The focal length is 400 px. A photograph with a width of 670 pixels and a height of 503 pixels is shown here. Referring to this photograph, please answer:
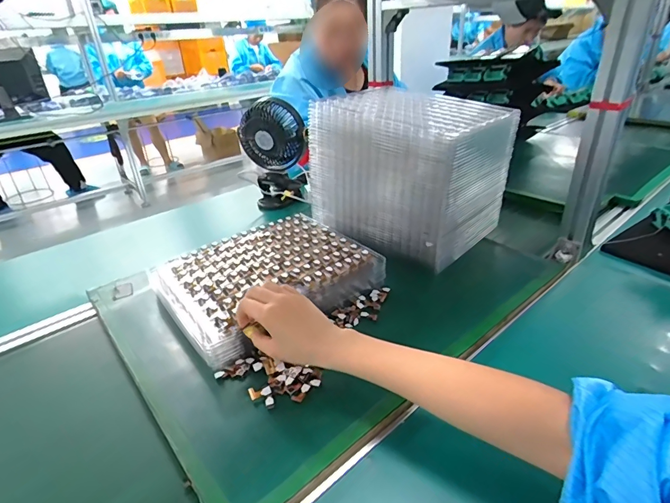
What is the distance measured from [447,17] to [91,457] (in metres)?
2.272

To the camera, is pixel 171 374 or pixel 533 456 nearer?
pixel 533 456

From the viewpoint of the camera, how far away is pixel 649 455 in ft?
0.778

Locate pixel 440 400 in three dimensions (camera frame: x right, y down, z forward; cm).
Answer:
(9.7, 13.7, 36.8)

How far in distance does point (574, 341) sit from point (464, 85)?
0.988 meters

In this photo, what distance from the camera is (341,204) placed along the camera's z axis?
0.733m

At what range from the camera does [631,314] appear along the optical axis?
0.636m

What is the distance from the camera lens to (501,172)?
716mm

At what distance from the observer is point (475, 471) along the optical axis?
1.240ft

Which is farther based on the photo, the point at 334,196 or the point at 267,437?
the point at 334,196

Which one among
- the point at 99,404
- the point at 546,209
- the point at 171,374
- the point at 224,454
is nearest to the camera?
the point at 224,454

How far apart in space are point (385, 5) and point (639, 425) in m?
0.795

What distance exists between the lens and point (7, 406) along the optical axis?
52.8 centimetres

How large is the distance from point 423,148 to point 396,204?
108 mm

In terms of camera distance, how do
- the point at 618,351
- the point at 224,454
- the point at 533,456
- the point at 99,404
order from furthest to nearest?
the point at 618,351 → the point at 99,404 → the point at 224,454 → the point at 533,456

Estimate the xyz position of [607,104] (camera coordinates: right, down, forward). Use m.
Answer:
(0.377, -0.203, 0.553)

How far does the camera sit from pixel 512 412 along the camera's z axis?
0.334 metres

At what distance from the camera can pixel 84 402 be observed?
57.8 centimetres

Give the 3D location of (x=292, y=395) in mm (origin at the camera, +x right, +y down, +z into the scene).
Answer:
(-47, 158, 440)

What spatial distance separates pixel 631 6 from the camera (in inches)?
19.43

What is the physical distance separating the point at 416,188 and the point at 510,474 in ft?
1.286

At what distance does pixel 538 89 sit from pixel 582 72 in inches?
43.16
